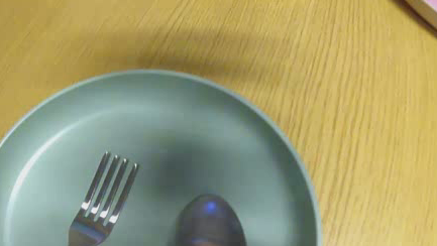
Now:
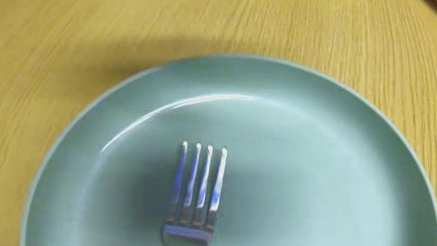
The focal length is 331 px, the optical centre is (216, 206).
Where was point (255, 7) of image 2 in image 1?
[190, 12]
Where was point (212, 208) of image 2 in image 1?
[108, 210]
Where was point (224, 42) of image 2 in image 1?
[153, 52]
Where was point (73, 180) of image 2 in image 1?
[10, 184]
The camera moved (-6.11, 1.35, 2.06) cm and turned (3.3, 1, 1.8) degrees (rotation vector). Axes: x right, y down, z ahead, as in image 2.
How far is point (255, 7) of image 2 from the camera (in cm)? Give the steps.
In image 1: (190, 12)
Lens distortion: too large to triangulate
Estimated depth ≈ 21.7 cm
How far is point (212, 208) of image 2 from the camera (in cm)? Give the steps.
In image 1: (108, 210)
Lens distortion: small
With the camera's turn undone = (108, 210) rotated by (-3.3, -1, -1.8) degrees = (102, 233)
Disparity in x = 102 - 212 = -110 px
Pixels from centre = 102 - 216 = -114 px
Depth = (focal length × move right - pixels from centre × move ahead) / disparity = (331 × (-6.11) - (-114) × 2.06) / (-110) = (-2022.41 - (-234.84)) / (-110) = -1787.57 / (-110) = 16.3 cm
